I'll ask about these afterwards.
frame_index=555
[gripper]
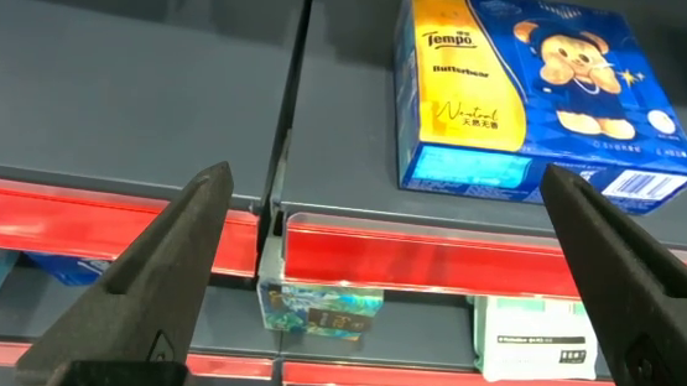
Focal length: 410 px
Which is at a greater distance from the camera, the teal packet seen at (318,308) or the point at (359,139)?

It's the teal packet seen at (318,308).

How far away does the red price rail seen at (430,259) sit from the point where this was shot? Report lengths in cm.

Depth: 23.8 centimeters.

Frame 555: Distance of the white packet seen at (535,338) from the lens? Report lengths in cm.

58.7 centimeters or so.

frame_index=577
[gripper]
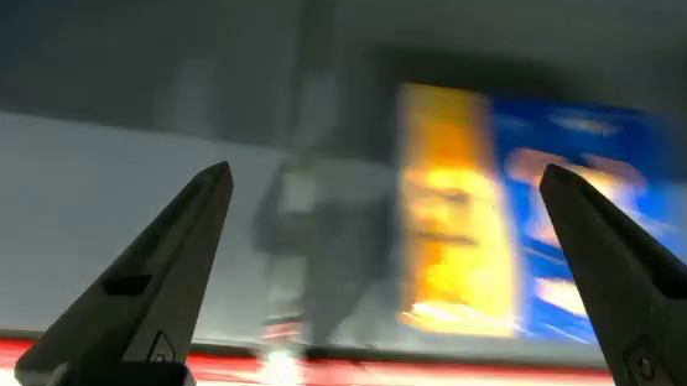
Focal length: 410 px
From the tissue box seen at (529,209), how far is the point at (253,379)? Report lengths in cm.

Roughly 20.0 centimeters.

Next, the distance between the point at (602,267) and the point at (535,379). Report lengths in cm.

Roughly 21.6 centimeters in a straight line.

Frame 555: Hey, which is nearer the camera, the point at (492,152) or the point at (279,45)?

The point at (492,152) is in front.

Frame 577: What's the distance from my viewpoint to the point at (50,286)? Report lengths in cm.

Around 25.5 centimeters.

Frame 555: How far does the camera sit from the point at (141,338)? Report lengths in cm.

7.2 centimeters, roughly.

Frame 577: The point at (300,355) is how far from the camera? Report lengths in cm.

Close to 26.1 centimeters.

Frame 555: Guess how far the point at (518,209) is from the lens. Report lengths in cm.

Around 24.7 centimeters.

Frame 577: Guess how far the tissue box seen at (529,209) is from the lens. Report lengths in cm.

It's 23.6 centimeters away.

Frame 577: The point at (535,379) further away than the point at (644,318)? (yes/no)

yes

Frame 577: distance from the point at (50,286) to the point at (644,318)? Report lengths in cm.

Somewhere around 30.3 centimeters.

